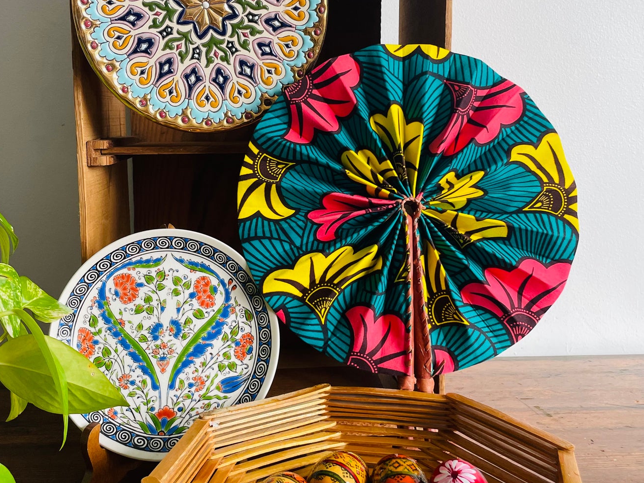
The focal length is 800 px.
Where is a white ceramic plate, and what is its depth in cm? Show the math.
Position in the image: (169, 334)
Edges: (158, 459), (175, 229)
Span in the image = √((175 − 158)² + (459 − 229)²) = 231 px
True span ≈ 18.9 cm
Depth = focal length × true span / span in the image = 800 × 18.9 / 231 = 65.5 cm
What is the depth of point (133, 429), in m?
0.636
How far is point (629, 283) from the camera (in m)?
0.932
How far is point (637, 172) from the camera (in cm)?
91.0
